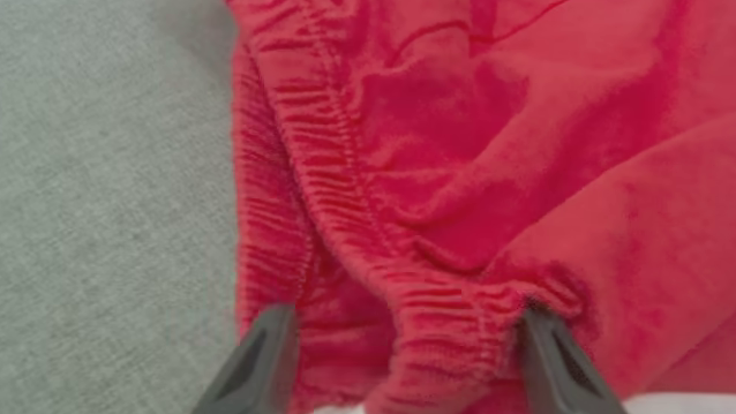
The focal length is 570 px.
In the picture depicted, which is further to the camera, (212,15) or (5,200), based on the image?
(212,15)

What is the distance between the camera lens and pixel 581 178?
0.122 metres

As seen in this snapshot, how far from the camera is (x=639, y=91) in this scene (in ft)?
0.431

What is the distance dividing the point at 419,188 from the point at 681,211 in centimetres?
5.1

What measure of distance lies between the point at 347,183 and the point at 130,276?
2.12 inches

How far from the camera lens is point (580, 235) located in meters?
0.099

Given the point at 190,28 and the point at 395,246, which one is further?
the point at 190,28

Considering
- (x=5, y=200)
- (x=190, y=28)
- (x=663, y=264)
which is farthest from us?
(x=190, y=28)

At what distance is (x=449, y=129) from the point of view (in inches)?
5.04

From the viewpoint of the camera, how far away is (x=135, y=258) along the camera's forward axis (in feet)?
0.426

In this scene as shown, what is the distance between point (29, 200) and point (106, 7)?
9.8cm

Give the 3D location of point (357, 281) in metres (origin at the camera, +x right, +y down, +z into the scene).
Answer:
(-0.002, 0.015, 0.114)

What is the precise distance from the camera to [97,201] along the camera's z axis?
0.469ft

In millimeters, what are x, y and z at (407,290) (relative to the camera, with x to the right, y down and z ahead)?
(7, 14, 96)

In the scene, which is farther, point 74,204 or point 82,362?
point 74,204

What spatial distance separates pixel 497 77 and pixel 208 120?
79 mm

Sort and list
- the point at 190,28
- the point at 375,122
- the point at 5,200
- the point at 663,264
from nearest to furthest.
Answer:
the point at 663,264
the point at 375,122
the point at 5,200
the point at 190,28

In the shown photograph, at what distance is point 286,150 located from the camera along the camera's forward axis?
0.121 m

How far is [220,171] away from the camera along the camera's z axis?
0.145m

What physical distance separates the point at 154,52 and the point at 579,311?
0.154 meters

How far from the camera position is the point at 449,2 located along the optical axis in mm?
137

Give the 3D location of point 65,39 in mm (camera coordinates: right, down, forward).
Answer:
(-104, -57, 201)

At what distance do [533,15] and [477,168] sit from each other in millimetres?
64
